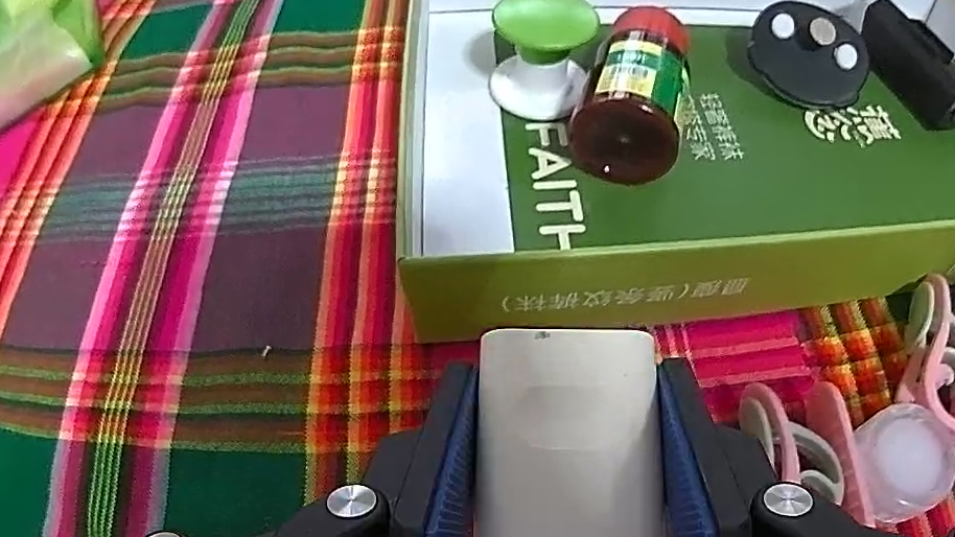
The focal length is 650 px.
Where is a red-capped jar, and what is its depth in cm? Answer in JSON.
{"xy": [632, 98], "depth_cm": 16.9}
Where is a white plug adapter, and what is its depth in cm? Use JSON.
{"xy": [566, 438], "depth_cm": 10.4}
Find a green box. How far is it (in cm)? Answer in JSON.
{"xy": [731, 271], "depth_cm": 14.4}
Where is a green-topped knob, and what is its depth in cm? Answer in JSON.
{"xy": [543, 51], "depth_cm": 18.9}
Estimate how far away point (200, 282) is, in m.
0.160
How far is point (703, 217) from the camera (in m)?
0.184
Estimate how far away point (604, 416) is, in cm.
10.6
